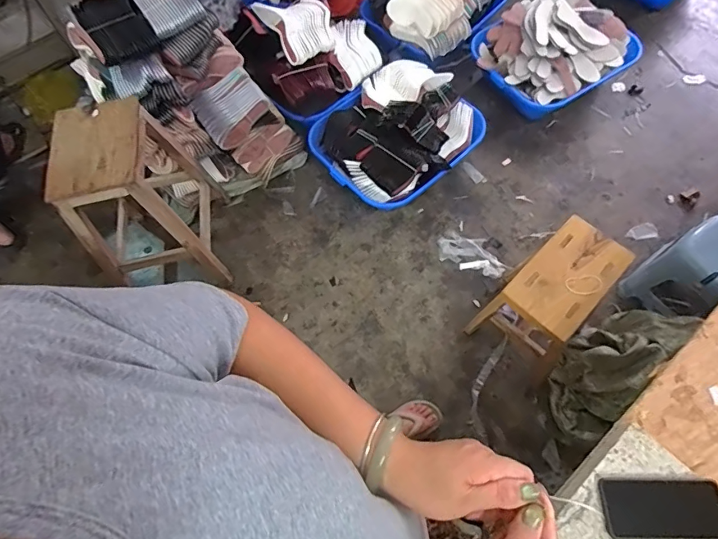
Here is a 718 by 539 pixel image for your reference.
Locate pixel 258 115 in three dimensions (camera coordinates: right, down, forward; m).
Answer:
(-0.365, -0.558, 1.609)

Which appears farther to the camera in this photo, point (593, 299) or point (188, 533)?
point (593, 299)

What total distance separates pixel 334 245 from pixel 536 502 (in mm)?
1412

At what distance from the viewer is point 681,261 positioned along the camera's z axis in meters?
1.352

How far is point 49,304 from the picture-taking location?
21.9cm

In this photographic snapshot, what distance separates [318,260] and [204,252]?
421 mm

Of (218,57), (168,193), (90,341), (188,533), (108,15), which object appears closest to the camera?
(188,533)

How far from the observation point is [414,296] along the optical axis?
63.16 inches

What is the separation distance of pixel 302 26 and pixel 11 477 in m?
1.840

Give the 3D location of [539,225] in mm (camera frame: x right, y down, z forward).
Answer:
(698, -168, 1720)

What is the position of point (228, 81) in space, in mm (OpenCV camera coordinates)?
(-460, -660, 1569)

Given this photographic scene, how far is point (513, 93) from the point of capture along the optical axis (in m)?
1.849

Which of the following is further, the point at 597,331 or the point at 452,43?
the point at 452,43

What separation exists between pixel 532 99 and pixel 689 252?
846 mm

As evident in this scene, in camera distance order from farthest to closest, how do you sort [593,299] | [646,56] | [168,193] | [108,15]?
[646,56] > [168,193] > [108,15] > [593,299]

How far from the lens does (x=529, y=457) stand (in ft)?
4.484

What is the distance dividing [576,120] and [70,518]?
2.213 m

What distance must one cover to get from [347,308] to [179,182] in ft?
2.575

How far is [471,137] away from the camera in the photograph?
1.652m

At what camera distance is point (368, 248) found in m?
1.720

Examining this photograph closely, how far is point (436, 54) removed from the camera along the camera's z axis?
187.2 centimetres

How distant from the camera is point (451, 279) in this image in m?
1.661
